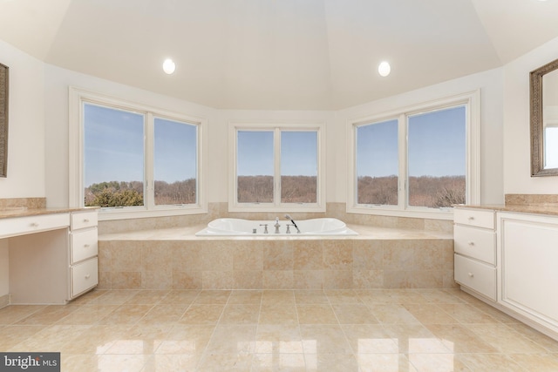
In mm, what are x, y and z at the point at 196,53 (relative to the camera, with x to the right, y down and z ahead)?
(-1012, -1627, 3002)

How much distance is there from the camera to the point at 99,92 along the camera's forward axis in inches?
110

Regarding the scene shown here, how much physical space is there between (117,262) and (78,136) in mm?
1447

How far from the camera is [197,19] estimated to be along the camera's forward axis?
8.92 feet

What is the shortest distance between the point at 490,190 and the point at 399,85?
1.61m

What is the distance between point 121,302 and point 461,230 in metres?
3.21

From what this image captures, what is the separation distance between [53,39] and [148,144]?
51.4 inches

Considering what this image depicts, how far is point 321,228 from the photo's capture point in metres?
3.44

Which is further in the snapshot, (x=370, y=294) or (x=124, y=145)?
(x=124, y=145)

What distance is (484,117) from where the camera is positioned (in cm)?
268

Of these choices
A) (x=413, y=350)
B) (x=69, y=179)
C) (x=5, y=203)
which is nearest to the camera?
(x=413, y=350)

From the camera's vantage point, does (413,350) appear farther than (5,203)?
No

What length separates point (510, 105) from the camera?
97.8 inches

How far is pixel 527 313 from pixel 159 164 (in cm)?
396

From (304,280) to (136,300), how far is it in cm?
155

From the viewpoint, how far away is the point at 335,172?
376 centimetres

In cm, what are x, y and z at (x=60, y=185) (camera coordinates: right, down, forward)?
(-229, -1, 256)

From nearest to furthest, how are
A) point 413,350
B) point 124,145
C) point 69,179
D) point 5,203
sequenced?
point 413,350 → point 5,203 → point 69,179 → point 124,145

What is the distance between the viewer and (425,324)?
1.82 m

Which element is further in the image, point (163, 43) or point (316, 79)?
point (316, 79)

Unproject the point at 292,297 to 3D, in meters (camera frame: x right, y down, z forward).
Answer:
(0.12, 1.03, 2.26)

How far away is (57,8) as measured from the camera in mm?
2230

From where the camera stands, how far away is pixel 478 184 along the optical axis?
2.69 metres
